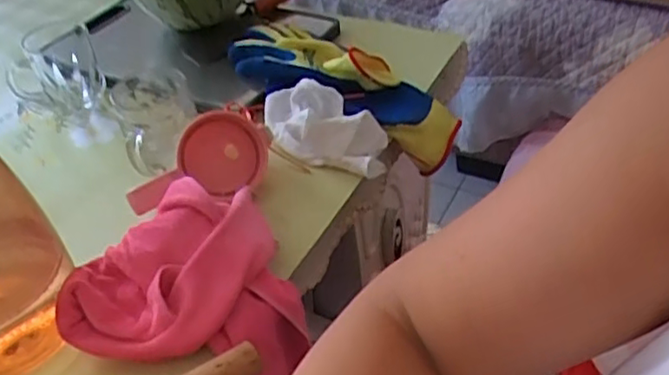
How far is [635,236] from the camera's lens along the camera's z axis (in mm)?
267

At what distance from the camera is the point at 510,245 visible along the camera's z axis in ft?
0.995

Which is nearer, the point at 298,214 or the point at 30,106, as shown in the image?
the point at 298,214

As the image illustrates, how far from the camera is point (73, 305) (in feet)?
1.573

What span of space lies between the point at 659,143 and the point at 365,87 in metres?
0.514

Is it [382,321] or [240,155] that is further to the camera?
[240,155]

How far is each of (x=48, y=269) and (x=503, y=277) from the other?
0.415m

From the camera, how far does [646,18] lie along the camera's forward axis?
104.3cm

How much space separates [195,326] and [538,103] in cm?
88.8

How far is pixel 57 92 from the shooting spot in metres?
0.788

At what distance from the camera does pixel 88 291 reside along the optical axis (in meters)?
0.492

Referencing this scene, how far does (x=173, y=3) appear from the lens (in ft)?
2.565

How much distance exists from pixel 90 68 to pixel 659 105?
71.3 centimetres

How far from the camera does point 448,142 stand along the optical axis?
0.760 m

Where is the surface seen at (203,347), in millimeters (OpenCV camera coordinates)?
(-100, 123, 492)

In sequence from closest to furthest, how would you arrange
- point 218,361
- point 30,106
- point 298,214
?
point 218,361 < point 298,214 < point 30,106

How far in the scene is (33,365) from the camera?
1.640 feet

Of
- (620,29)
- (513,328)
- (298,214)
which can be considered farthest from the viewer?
(620,29)

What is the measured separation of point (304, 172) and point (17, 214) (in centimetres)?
26.9

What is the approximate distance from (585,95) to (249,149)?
0.739 meters

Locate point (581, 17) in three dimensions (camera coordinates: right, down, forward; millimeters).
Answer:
(423, -291, 1088)

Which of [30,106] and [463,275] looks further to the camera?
[30,106]

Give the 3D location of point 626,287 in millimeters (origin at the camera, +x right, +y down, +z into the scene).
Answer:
(129, 45, 281)
